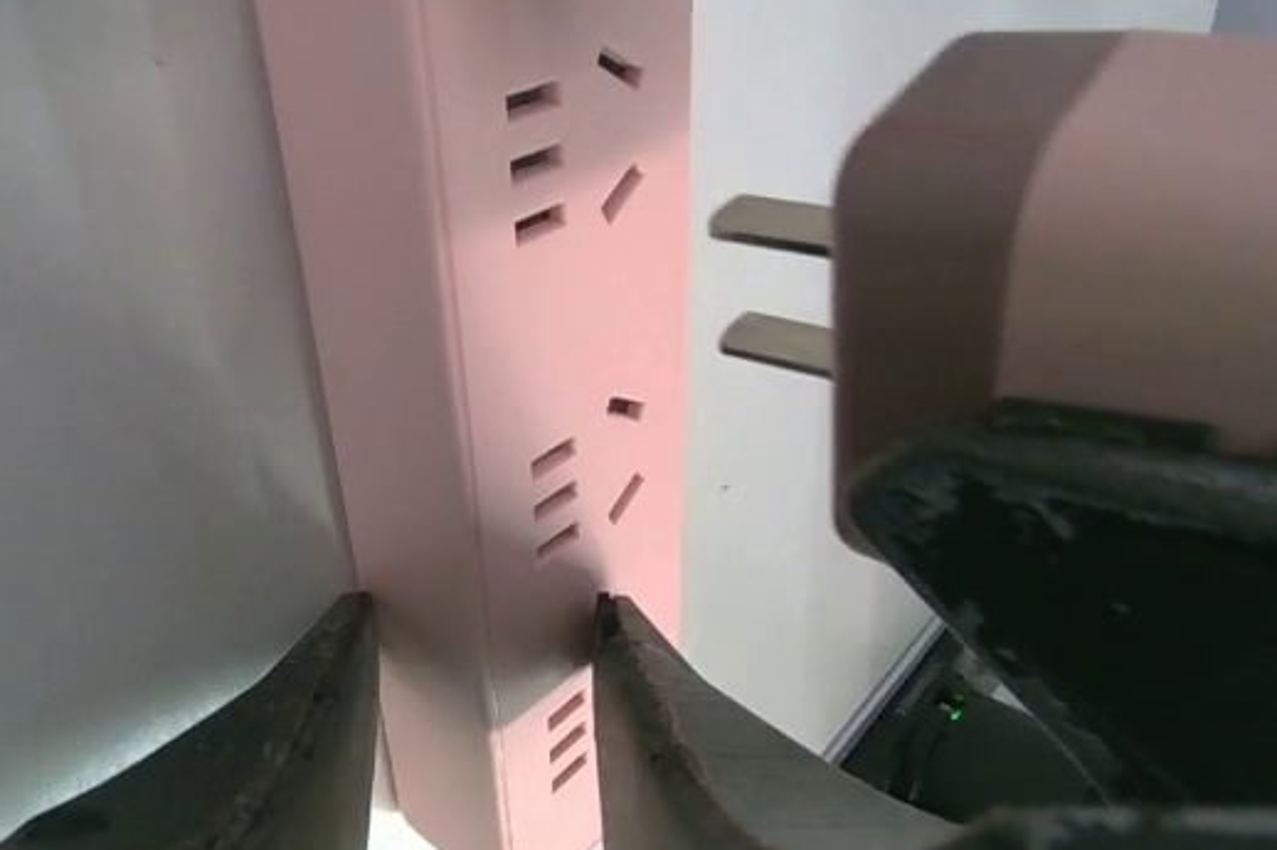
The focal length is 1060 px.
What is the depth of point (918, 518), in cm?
7.6
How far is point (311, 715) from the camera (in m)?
0.099
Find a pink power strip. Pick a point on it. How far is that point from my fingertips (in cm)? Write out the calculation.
Where the fingertips would meet: pixel (484, 616), depth: about 14.9 cm
Pink power strip: pixel (472, 65), depth: about 9.8 cm
Forward = object depth - fingertip depth = 9.8 - 14.9 = -5.1 cm
Right of the fingertips: about -0.1 cm
Down from the fingertips: about -5.7 cm
Total distance = sqrt(forward^2 + right^2 + down^2) = sqrt((-5.1)^2 + (-0.1)^2 + (-5.7)^2) = 7.6 cm
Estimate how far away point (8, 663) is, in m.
0.114
